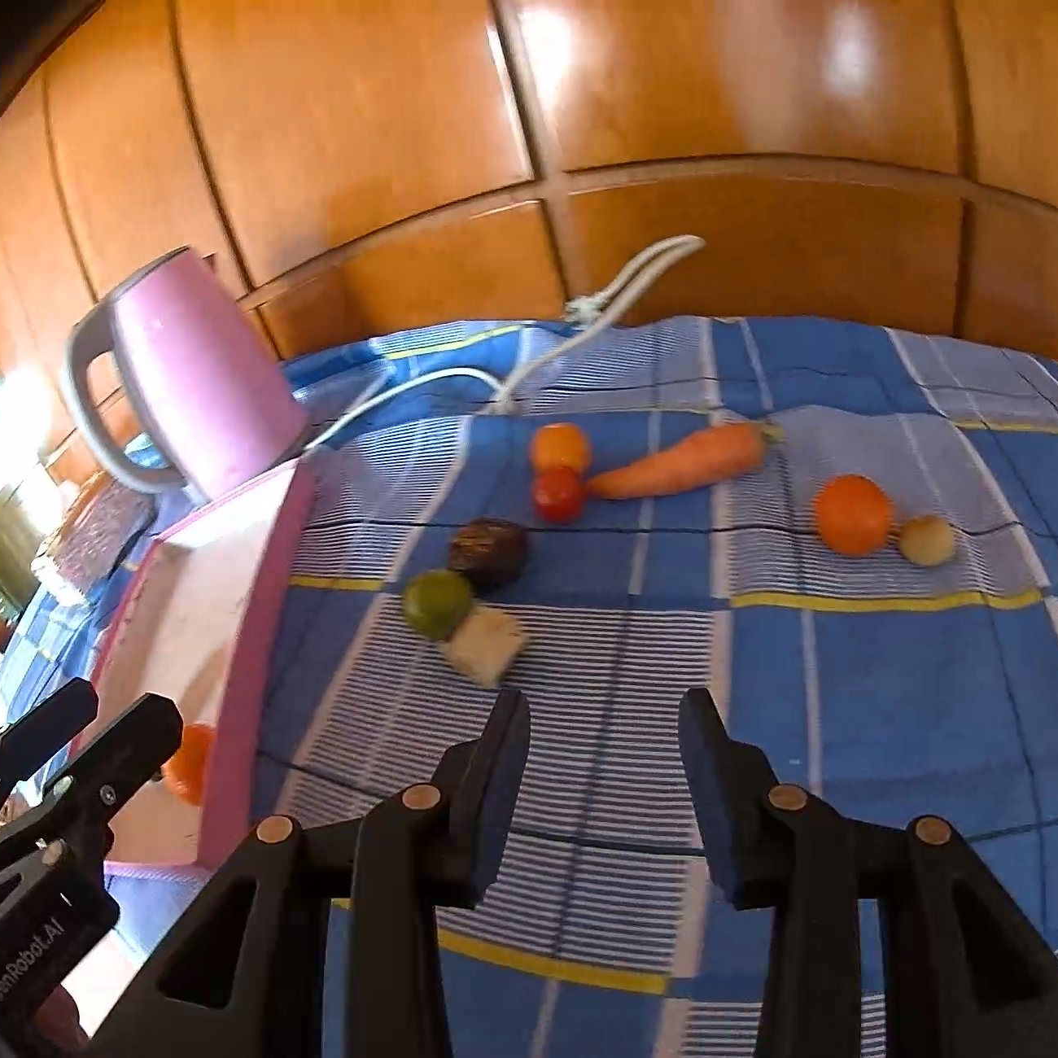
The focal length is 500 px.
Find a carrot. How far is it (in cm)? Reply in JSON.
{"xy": [678, 469], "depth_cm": 25.9}
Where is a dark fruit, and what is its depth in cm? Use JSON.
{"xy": [490, 550], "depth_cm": 23.2}
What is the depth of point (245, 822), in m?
0.16
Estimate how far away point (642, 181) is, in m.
0.33
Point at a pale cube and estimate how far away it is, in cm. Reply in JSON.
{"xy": [487, 644], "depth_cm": 18.8}
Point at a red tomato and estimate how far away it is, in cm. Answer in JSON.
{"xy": [558, 491], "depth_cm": 25.7}
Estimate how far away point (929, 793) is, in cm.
13.6
